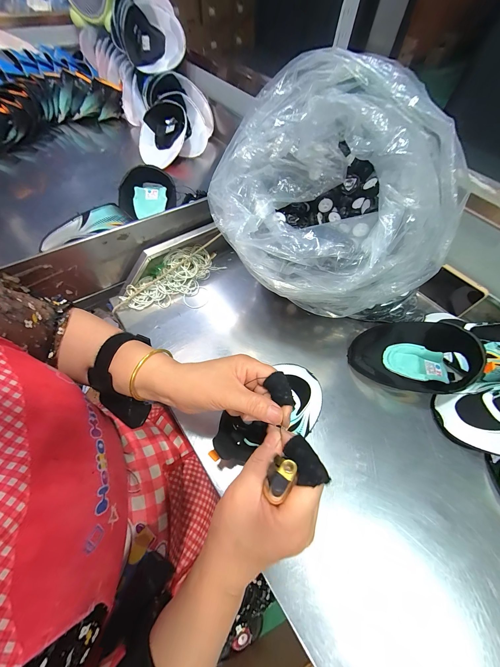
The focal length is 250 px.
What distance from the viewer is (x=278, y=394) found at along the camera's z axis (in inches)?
9.54

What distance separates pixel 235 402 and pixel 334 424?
21.2 centimetres

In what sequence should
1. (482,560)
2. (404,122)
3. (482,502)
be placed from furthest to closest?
(482,502), (482,560), (404,122)

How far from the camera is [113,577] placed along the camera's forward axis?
22.3 cm

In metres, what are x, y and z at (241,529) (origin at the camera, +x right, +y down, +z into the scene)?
(-0.006, 0.145, 0.185)

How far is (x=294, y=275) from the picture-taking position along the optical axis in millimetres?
317

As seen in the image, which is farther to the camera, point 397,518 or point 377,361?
point 377,361

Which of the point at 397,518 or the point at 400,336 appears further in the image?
the point at 400,336

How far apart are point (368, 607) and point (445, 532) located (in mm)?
128

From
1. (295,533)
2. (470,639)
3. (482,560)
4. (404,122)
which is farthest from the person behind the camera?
(482,560)

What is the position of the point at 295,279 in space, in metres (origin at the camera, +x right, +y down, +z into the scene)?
(0.058, -0.068, 0.318)

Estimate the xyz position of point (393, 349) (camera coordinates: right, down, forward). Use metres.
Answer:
(0.239, 0.026, 0.414)

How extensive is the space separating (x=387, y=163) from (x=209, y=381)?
0.981ft

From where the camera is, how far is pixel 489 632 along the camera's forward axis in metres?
0.269

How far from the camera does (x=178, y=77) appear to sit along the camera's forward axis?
72.0 cm

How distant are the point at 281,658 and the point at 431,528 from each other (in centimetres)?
88.0

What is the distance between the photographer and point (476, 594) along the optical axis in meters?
0.283

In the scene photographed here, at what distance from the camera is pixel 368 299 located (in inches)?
13.06

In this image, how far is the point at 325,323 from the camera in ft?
1.622

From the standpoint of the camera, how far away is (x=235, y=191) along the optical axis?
32.2cm

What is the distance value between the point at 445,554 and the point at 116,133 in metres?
1.297

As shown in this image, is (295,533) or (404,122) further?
(404,122)

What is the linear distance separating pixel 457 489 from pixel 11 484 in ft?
1.572
